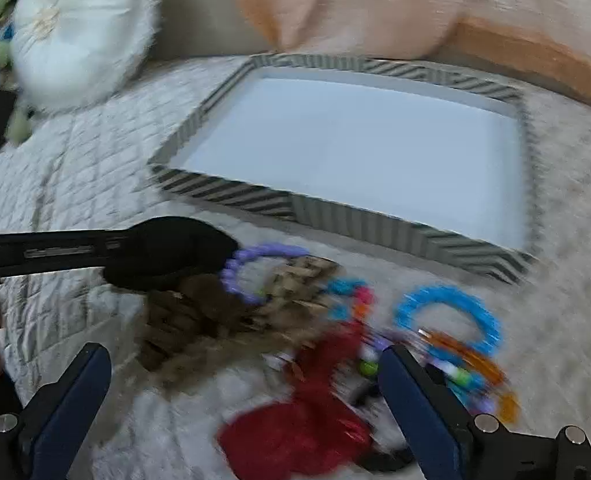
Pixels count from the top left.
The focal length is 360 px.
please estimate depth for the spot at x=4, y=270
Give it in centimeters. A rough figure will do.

11 centimeters

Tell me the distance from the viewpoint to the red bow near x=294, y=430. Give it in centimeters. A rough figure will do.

16 centimeters

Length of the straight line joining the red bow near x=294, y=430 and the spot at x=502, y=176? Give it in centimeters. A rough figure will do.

26 centimeters

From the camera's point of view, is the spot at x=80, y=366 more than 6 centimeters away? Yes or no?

yes

